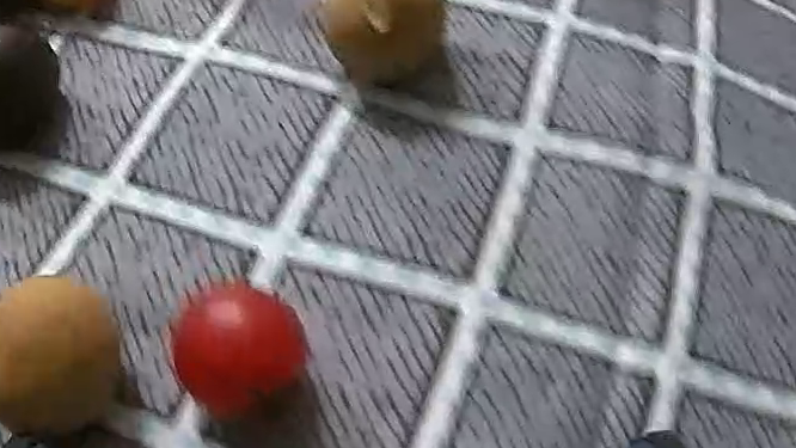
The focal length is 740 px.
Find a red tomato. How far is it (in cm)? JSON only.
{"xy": [236, 348], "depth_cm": 11.0}
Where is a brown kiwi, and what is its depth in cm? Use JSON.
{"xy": [48, 354], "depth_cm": 10.7}
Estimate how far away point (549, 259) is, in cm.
13.7
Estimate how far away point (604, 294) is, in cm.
13.3
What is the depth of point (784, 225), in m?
0.141
